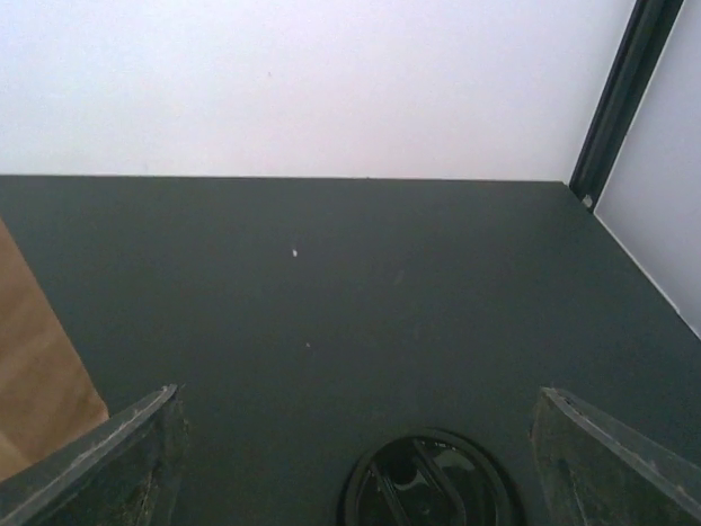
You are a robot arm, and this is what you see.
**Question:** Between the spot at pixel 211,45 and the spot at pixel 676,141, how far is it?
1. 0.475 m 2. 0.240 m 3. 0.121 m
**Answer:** 1

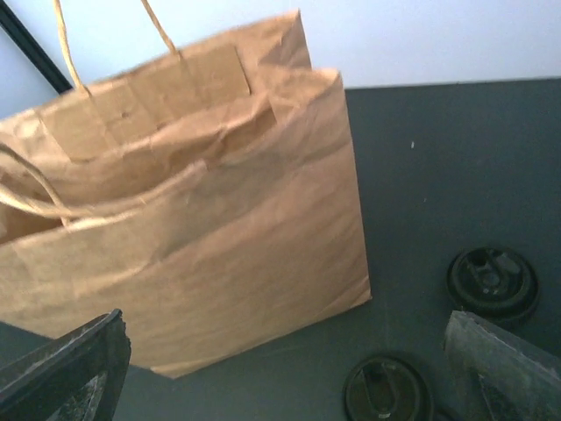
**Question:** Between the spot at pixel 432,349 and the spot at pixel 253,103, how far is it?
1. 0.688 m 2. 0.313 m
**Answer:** 2

